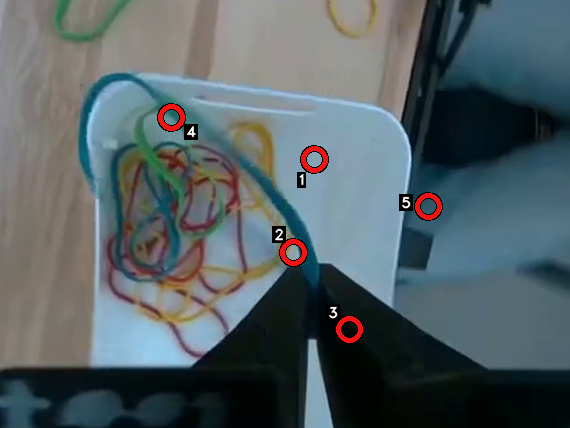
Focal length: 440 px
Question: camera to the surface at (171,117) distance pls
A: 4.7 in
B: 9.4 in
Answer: B

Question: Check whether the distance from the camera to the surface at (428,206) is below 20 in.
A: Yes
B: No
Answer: B

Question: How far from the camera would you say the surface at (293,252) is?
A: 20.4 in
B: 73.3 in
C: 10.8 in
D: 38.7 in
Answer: C

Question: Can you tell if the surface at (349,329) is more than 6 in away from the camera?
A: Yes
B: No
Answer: B

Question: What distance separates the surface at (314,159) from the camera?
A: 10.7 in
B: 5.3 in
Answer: A

